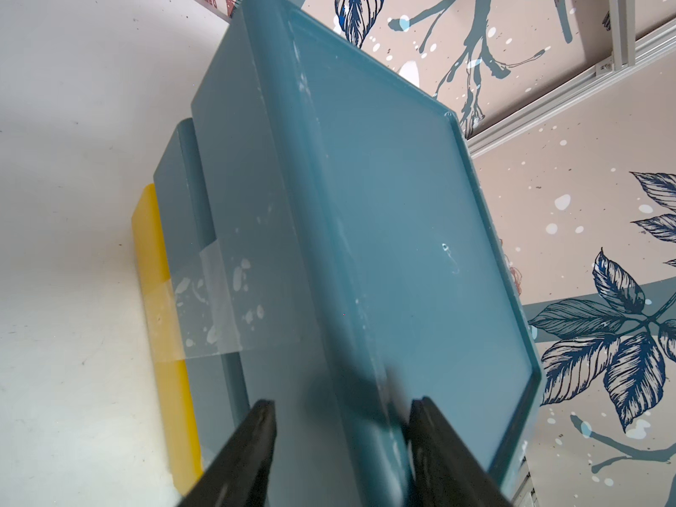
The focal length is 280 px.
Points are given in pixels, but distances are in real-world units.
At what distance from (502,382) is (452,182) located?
0.13 m

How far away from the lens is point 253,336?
126mm

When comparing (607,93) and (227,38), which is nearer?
(227,38)

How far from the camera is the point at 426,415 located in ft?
0.27

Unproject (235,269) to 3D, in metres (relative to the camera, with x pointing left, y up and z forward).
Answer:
(0.048, -0.007, 0.135)

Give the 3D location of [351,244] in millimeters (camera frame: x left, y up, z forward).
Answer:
(-5, 3, 108)

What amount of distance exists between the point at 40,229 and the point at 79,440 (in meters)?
0.14

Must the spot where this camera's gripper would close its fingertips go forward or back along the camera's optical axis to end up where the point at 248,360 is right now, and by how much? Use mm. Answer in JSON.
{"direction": "forward", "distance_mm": 33}

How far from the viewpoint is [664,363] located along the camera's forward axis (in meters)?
0.54

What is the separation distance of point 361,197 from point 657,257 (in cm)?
75.7

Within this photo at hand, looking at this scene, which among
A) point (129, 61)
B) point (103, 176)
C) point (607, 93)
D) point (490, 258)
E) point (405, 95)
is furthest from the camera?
point (607, 93)

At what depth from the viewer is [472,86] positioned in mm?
677

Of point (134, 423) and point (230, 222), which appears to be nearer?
point (230, 222)

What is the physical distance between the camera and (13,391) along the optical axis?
0.19m

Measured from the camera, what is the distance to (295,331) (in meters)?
0.10

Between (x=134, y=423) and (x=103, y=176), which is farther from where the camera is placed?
(x=103, y=176)

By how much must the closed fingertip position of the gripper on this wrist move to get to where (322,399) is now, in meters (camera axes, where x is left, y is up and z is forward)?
(0.007, 0.003, 0.000)

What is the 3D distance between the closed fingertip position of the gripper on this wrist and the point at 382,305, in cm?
3.9

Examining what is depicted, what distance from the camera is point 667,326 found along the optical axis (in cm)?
53.5

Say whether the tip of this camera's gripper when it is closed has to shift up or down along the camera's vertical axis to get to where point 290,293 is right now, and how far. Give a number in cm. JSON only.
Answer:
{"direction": "up", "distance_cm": 3.5}

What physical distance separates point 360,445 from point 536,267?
78.3 centimetres

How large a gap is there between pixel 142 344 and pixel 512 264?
79.5cm

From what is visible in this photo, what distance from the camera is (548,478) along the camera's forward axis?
0.65m

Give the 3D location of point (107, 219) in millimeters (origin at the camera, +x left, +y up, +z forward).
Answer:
(195, 27, 244)

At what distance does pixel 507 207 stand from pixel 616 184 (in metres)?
0.21

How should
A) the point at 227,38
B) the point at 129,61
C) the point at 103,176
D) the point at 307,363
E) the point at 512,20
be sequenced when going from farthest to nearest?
1. the point at 512,20
2. the point at 129,61
3. the point at 103,176
4. the point at 227,38
5. the point at 307,363

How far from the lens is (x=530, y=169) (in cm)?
72.3
